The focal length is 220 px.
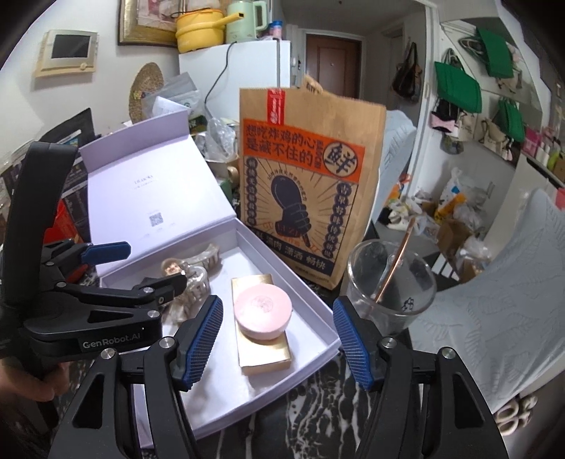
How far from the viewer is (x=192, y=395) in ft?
0.56

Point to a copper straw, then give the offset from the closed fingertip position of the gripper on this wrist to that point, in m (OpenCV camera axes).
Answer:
(398,259), offset (0.117, -0.018, 0.062)

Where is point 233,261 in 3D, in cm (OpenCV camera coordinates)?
(-6.6, 3.0, 31.8)

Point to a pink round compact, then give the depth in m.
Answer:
[263,312], 0.173 m

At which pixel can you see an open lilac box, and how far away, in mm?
(281,272), 252 mm

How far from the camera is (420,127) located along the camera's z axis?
4.284 feet

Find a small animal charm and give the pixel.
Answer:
[190, 278]

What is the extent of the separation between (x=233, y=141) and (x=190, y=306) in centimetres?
34.5

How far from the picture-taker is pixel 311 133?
0.18 meters

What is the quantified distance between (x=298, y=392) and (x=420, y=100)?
6.743 feet

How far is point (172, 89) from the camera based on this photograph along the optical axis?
1.392 ft

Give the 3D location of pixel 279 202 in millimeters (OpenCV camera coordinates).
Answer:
(1, -45, 254)

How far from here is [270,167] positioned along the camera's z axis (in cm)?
23.6

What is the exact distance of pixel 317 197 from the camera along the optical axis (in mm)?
222

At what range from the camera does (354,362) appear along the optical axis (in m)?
0.08

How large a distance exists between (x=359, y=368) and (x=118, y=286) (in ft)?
1.00

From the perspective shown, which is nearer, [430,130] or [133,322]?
[133,322]

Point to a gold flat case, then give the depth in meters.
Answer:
[261,349], 0.168 meters

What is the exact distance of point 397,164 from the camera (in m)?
0.42

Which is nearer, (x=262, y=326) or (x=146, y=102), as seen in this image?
(x=262, y=326)

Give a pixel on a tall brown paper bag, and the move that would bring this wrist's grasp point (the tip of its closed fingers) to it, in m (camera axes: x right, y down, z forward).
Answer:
[303,184], offset (0.026, -0.097, 0.094)

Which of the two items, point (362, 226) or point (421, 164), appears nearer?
point (362, 226)

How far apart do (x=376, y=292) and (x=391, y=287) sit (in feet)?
0.06
